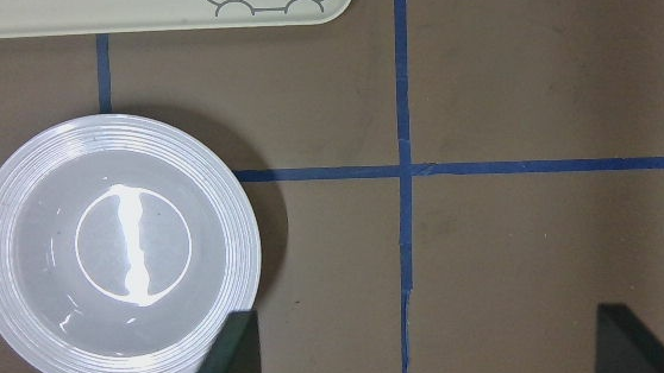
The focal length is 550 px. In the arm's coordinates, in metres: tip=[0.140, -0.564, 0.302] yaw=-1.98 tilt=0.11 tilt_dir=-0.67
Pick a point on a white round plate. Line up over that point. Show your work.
White round plate: pixel (131, 253)
Spot straight below the gripper: (389, 188)
Offset right in the image ≈ -0.215 m
Offset up in the image ≈ -0.047 m
Image right, in the arm's axes = (cos(yaw), sin(yaw)) = (cos(-1.98), sin(-1.98)) = (-0.398, -0.917)
Image up, in the arm's axes = (-sin(yaw), cos(yaw)) = (0.917, -0.398)
Move = offset right · image right + offset up · image up = -0.215 · (-0.398, -0.917) + (-0.047) · (0.917, -0.398) = (0.042, 0.216) m
Goal = tip + move = (0.140, -0.564) + (0.042, 0.216) = (0.182, -0.348) m
Length of the move = √(0.042² + 0.216²) = 0.220 m
Lined up before moving (within 0.02 m)? 0.220 ≥ 0.02, so no
